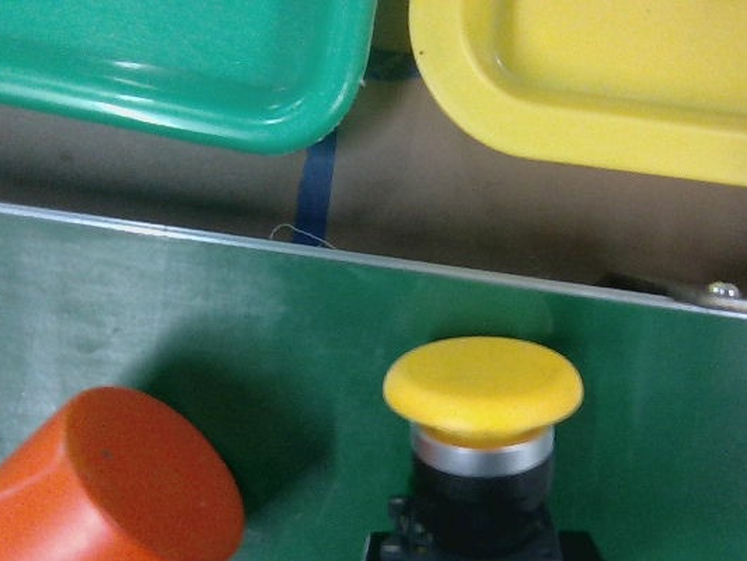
1. real length of the yellow button?
About 4 centimetres
2. Where along the depth axis is the yellow button, counting from the camera?
About 13 centimetres
3. how far the yellow button at pixel (478, 391) from the orange cylinder at pixel (114, 511)
About 7 centimetres
4. How far does the camera sit from the orange cylinder?
About 12 centimetres
